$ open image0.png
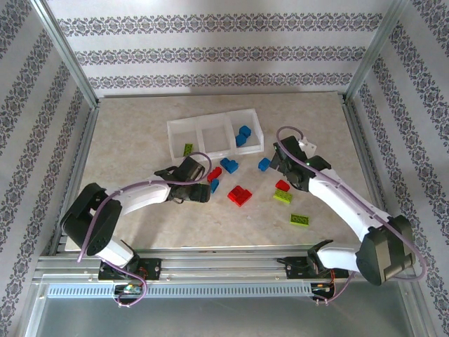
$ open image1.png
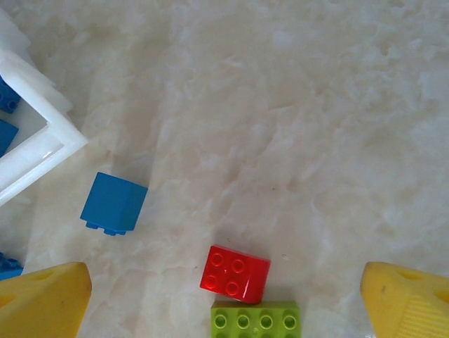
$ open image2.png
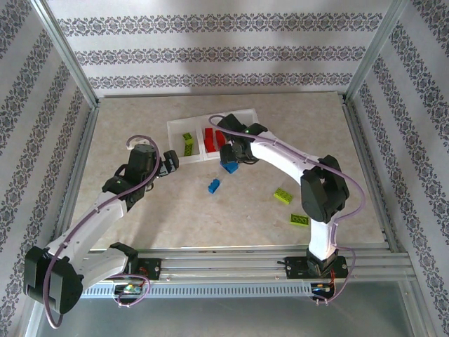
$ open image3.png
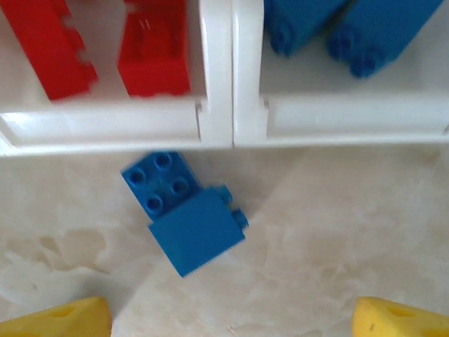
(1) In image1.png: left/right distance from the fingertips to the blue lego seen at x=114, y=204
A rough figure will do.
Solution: 8 centimeters left
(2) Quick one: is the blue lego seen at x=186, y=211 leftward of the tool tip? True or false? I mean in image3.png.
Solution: true
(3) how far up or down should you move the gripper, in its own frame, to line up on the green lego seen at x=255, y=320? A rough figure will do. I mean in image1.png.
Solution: 11 centimeters down
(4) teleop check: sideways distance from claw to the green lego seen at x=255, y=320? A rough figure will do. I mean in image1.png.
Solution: 2 centimeters right
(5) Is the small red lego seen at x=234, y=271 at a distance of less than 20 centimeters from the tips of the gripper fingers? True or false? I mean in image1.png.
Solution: true
